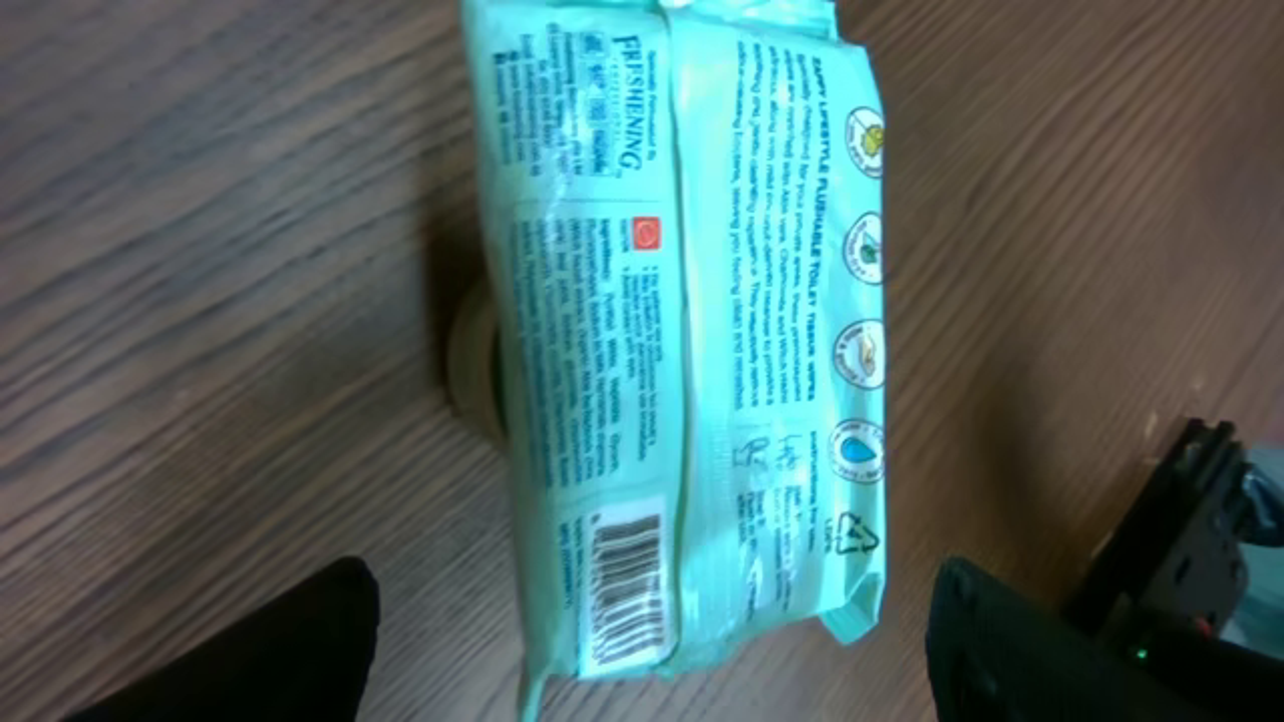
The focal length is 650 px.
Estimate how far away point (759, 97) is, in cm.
10.7
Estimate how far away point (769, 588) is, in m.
0.117
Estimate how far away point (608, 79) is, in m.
0.098
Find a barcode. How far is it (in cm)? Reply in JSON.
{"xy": [626, 610], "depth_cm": 10.7}
